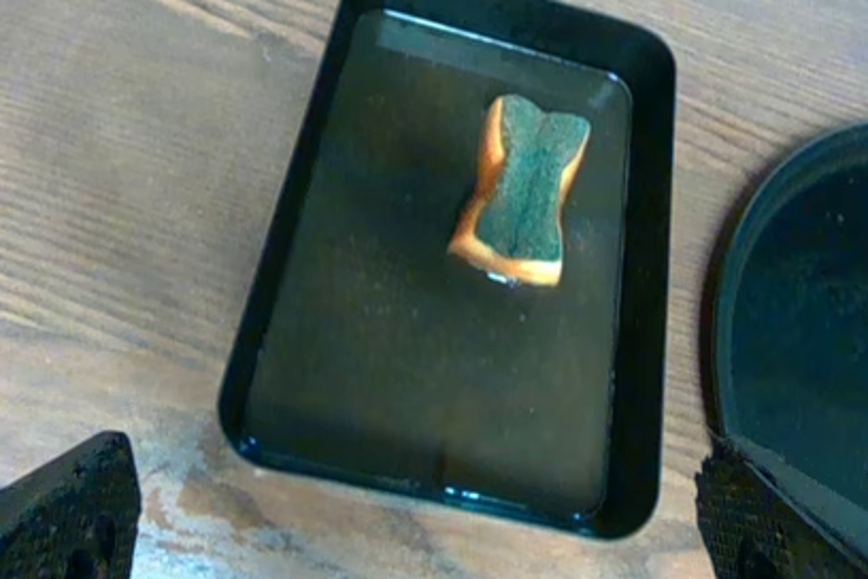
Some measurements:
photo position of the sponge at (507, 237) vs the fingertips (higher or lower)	higher
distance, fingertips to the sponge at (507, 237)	242 mm
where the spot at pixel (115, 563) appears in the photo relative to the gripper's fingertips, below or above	below
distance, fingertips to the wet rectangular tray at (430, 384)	234 mm
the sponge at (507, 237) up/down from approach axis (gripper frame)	down: 78 mm
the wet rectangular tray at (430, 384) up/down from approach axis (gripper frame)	down: 138 mm
